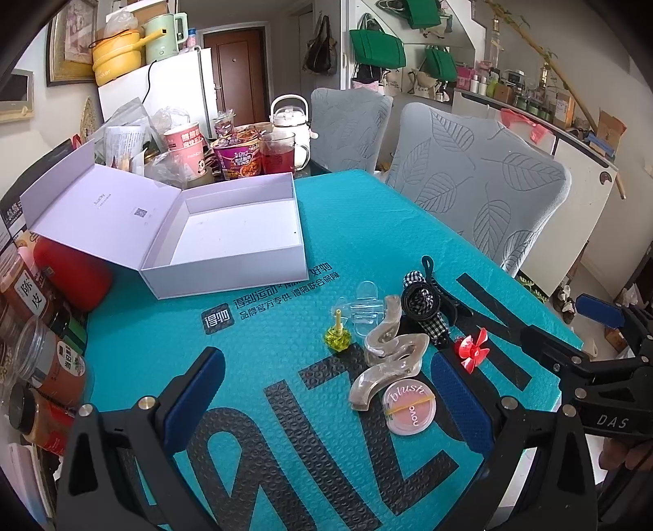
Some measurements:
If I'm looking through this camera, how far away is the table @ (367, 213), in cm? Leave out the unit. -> 43.5
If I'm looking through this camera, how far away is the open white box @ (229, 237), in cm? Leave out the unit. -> 38.7
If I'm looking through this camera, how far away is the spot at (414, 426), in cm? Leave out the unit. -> 18.6
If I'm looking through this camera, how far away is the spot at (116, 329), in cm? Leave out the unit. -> 26.2
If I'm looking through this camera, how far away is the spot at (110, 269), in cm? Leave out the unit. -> 32.8
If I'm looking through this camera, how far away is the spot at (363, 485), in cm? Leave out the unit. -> 15.8
